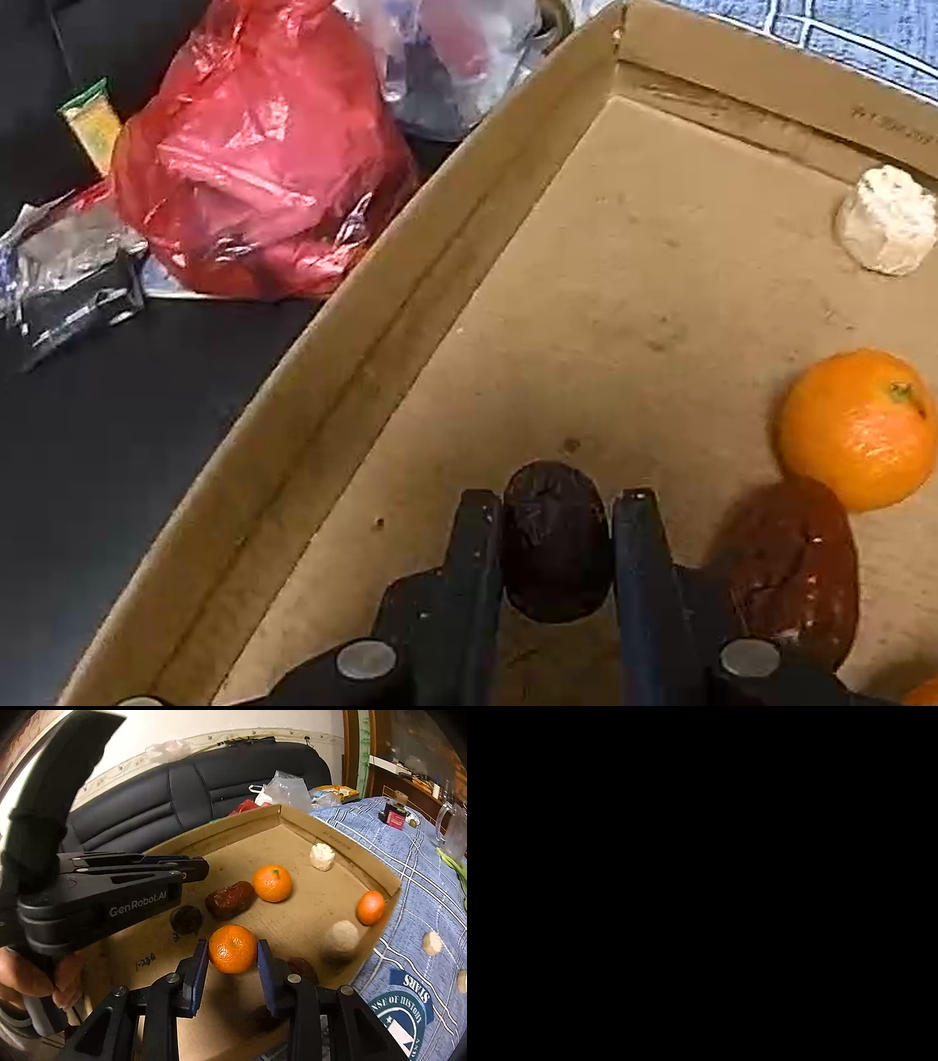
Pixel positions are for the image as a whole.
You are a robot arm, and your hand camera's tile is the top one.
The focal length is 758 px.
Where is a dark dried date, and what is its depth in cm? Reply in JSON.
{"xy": [553, 541], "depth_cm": 11.3}
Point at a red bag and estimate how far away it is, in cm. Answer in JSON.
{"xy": [255, 161], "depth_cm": 51.7}
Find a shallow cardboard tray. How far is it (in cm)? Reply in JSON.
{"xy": [366, 347], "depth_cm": 14.8}
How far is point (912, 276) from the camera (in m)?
0.21
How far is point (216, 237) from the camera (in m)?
0.54
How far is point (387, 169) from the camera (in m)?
0.60
